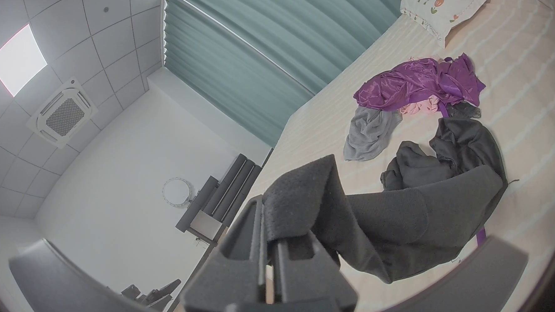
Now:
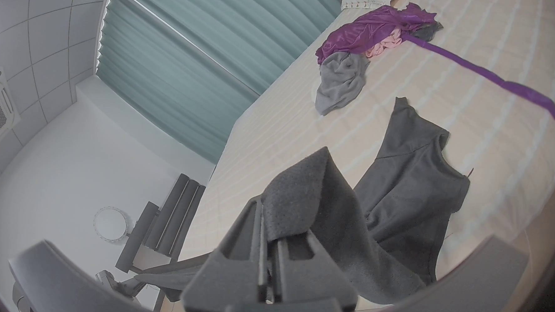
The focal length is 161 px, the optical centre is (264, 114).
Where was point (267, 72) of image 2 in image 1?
[324, 70]
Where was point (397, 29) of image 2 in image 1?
[435, 96]
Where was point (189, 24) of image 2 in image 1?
[244, 24]
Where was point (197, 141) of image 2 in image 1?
[256, 126]
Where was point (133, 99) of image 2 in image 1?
[199, 87]
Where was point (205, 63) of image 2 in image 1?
[263, 60]
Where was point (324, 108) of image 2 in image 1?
[347, 158]
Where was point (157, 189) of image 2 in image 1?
[218, 164]
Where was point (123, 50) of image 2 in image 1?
[187, 47]
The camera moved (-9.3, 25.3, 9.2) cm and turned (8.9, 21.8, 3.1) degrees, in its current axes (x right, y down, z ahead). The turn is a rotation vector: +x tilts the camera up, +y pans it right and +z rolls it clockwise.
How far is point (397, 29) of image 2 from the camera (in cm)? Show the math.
In image 1: (435, 96)
Lens distortion: too large to triangulate
Depth by eye ≈ 37.7 cm
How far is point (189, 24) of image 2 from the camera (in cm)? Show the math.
In image 1: (244, 24)
Lens distortion: too large to triangulate
Depth by eye ≈ 153.2 cm
